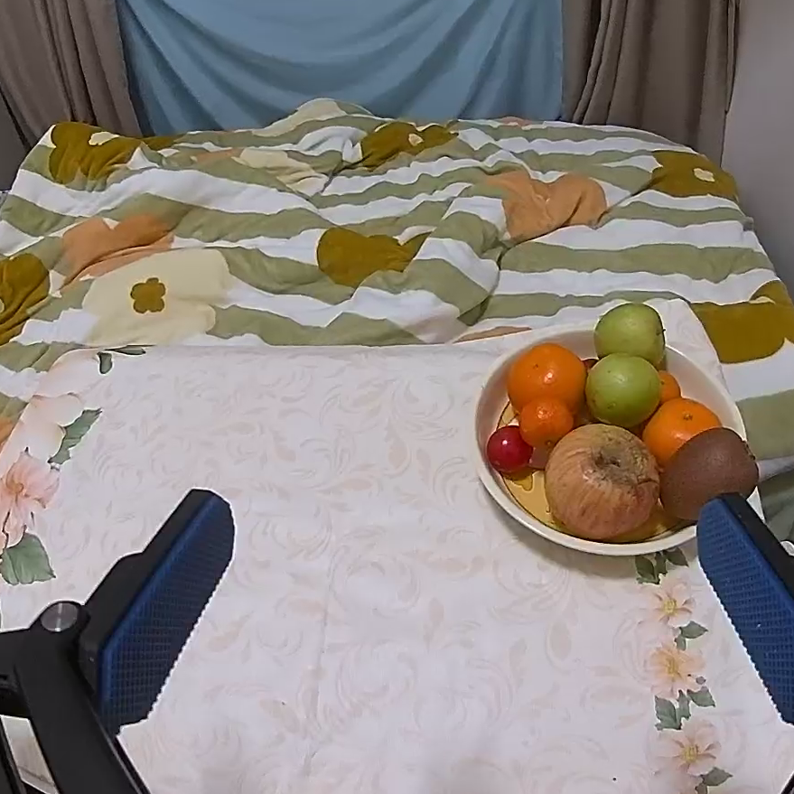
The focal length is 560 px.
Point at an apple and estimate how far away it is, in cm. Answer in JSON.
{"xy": [632, 330], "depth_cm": 38.9}
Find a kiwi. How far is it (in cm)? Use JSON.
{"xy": [713, 464], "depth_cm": 29.7}
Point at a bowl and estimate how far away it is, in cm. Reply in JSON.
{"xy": [697, 382], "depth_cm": 40.4}
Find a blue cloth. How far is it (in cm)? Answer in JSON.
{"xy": [426, 12], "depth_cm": 133.9}
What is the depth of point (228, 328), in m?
0.783
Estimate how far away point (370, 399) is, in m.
0.439
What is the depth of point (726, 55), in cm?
114.1
